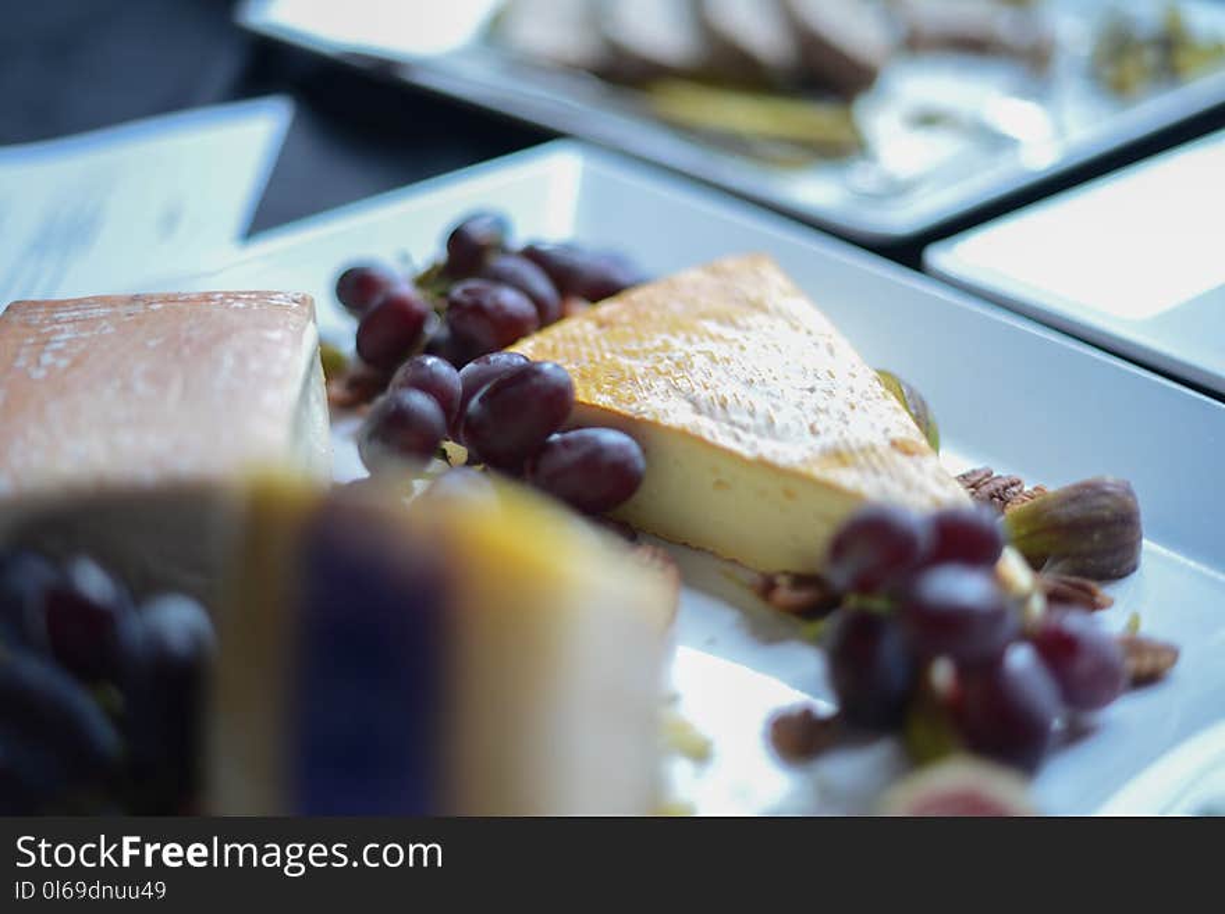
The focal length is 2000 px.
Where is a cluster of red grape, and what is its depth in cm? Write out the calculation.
Position in the image: (958, 637)
Edge pixels: (830, 557), (1094, 710)
Size in pixels = sqrt((1094 - 830)^2 + (710 - 557)^2) = 305 px
Physical size: about 5.2 cm
Distance = focal length * physical size / size in pixels = 2000 * 5.2 / 305 = 34.1 cm
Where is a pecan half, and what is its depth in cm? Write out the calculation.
Position in the image: (997, 488)
Edge pixels: (957, 479), (1044, 494)
Size in pixels = sqrt((1044 - 957)^2 + (494 - 479)^2) = 88 px
Physical size: about 1.9 cm
Distance = focal length * physical size / size in pixels = 2000 * 1.9 / 88 = 43.2 cm
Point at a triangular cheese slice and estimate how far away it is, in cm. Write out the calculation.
Position in the image: (742, 413)
Edge pixels: (571, 317), (963, 501)
Size in pixels = sqrt((963 - 571)^2 + (501 - 317)^2) = 433 px
Physical size: about 9.2 cm
Distance = focal length * physical size / size in pixels = 2000 * 9.2 / 433 = 42.5 cm
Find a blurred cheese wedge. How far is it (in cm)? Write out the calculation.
Position in the image: (436, 660)
Edge pixels: (223, 655), (661, 664)
Size in pixels = sqrt((661 - 223)^2 + (664 - 655)^2) = 438 px
Physical size: about 6.7 cm
Distance = focal length * physical size / size in pixels = 2000 * 6.7 / 438 = 30.6 cm
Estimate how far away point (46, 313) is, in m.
0.418
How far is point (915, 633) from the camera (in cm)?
33.2
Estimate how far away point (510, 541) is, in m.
0.304
